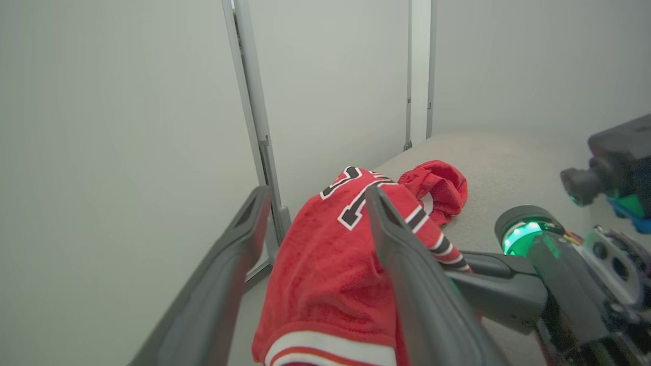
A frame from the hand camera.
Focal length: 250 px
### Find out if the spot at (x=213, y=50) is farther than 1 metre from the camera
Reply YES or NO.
NO

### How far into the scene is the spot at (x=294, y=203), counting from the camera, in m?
approximately 0.937 metres

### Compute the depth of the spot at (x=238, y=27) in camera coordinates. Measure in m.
approximately 0.654 metres

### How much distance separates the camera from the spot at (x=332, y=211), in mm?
approximately 156 millimetres

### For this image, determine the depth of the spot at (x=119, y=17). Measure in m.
approximately 0.463 metres

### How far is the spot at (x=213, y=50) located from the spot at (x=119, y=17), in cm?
approximately 19.5 centimetres

